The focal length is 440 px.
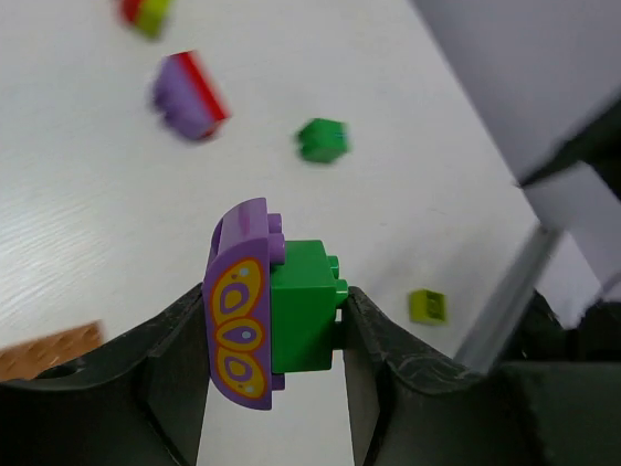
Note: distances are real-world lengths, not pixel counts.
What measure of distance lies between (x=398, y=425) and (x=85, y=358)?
2.37 inches

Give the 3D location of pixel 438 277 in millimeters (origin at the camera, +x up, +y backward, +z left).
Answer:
(-53, -518, -151)

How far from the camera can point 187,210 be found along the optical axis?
0.351 meters

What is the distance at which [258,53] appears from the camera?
1.464ft

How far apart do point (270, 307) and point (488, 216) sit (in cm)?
56.6

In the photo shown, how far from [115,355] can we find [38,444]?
0.116 feet

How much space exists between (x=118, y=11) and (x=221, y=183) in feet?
0.553

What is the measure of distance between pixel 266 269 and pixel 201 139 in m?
0.287

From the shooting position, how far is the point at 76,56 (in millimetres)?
331

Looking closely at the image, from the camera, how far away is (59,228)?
290mm

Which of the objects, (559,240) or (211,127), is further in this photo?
(559,240)

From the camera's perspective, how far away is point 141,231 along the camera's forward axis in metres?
0.324

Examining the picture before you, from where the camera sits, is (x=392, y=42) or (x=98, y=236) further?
(x=392, y=42)

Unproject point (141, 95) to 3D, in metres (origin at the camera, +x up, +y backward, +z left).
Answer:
(0.114, -0.355, 0.139)

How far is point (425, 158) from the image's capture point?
570 millimetres

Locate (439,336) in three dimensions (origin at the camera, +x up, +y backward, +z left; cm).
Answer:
(-11.7, -49.1, -14.5)

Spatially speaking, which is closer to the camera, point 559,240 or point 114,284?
point 114,284

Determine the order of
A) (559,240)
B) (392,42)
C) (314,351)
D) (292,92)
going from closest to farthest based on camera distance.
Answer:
(314,351), (292,92), (392,42), (559,240)

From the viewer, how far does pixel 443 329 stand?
19.59 inches

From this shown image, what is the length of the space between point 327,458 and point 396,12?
22.87 inches

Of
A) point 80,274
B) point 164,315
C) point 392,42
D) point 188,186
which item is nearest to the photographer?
point 164,315

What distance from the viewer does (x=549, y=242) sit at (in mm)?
717

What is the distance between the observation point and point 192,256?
1.125 feet
